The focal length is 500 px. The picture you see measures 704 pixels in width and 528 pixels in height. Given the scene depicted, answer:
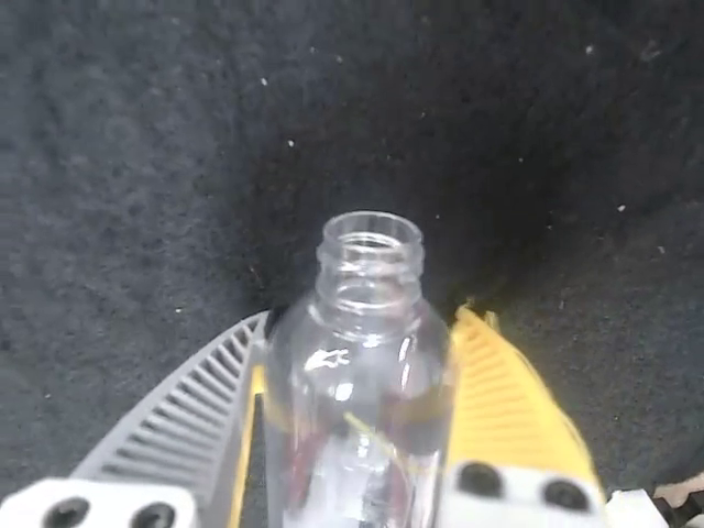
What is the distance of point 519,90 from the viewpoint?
106 mm

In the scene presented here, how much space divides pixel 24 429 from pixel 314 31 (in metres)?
0.130

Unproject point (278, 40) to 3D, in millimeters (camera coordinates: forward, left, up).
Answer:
(99, 12, 43)

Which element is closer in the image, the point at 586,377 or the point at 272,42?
the point at 272,42

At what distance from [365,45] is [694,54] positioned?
7.0 centimetres

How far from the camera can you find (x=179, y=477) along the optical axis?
0.081 meters

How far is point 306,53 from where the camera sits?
0.330 ft

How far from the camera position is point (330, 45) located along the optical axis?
0.100 meters

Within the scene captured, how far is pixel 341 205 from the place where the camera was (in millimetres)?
115

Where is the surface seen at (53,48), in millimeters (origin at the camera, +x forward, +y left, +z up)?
(97, 56, 41)

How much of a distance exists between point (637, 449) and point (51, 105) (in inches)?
7.29

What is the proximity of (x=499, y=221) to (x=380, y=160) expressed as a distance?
33mm

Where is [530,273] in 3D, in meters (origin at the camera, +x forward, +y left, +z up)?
(0.126, -0.048, -0.004)

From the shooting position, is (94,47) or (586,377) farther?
(586,377)

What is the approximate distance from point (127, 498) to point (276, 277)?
0.061 metres

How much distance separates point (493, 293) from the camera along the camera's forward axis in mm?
128

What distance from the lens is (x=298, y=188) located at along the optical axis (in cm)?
11.3

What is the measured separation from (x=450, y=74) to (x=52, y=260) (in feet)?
0.325

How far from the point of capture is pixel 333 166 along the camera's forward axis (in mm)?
111

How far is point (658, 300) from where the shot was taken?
0.132 m

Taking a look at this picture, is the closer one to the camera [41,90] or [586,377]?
[41,90]
